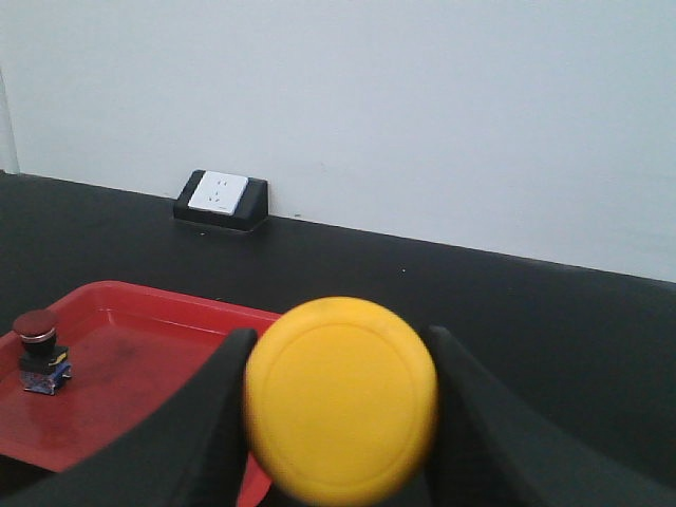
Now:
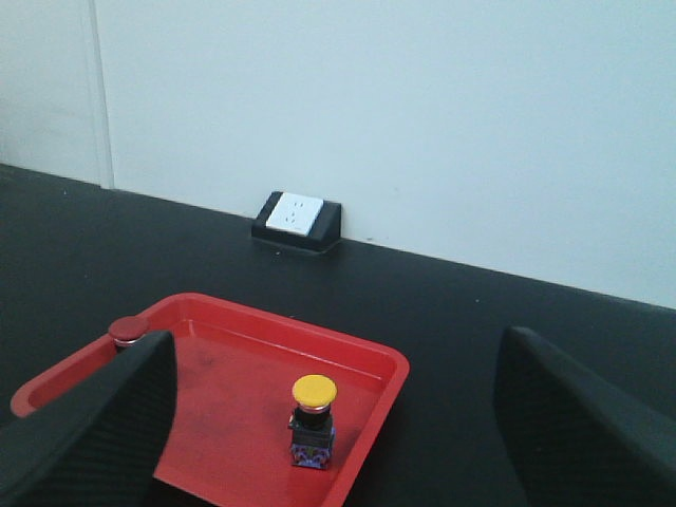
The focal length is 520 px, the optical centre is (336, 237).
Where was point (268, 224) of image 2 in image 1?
[191, 204]
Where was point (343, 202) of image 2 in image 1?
[269, 179]
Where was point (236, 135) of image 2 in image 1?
[150, 112]
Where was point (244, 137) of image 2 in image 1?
[160, 114]
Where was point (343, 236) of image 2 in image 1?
[271, 213]
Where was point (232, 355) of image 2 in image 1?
[155, 342]
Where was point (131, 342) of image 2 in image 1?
[39, 338]
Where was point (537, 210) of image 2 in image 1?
[458, 180]
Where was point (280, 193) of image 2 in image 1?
[202, 172]
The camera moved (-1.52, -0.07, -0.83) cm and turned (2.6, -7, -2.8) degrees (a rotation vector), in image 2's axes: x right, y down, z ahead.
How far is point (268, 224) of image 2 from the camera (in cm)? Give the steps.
Match in image 1: (191, 204)
Lens distortion: small
Without the rotation = (191, 204) rotated by (-2.6, 7, 2.8) degrees = (259, 223)
Disparity in x = 259 − 268 = -9 px, too small to triangulate
Depth by eye ≈ 96.0 cm
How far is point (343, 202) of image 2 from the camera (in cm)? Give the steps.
Match in image 1: (269, 179)
Lens distortion: small
Without the rotation = (269, 179) rotated by (-2.6, 7, 2.8) degrees = (335, 202)
Disparity in x = 335 − 343 = -8 px, too small to triangulate
Depth by eye ≈ 98.1 cm
